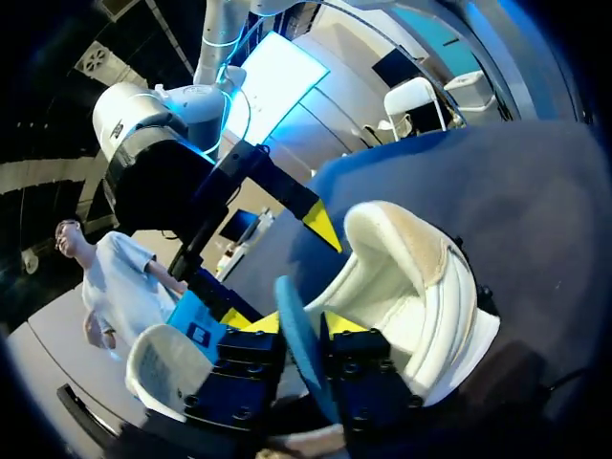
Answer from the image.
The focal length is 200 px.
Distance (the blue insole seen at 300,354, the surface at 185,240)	0.13 m
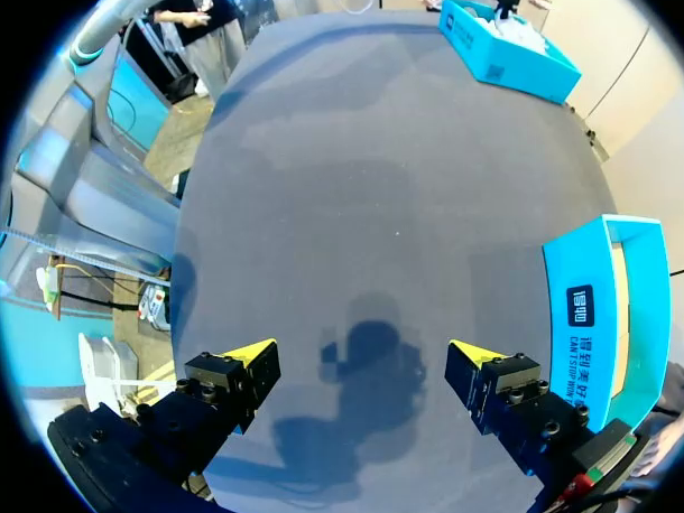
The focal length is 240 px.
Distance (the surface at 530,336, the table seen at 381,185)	0.33 m
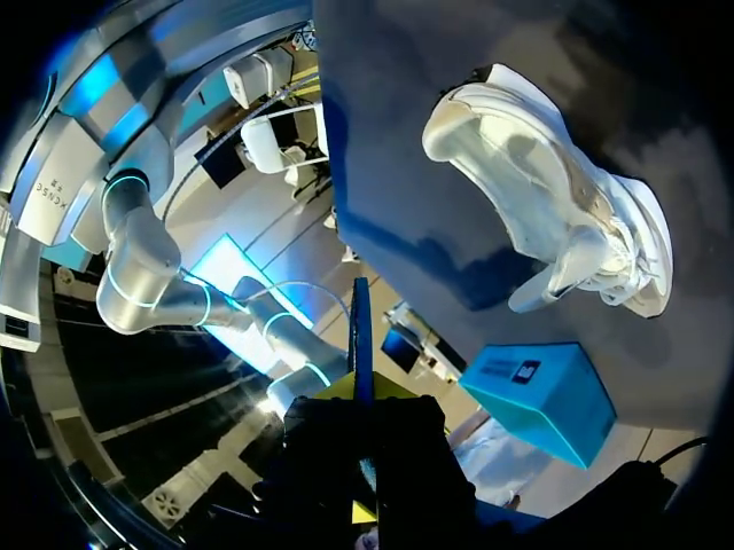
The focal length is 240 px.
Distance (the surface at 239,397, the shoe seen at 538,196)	5.56 m
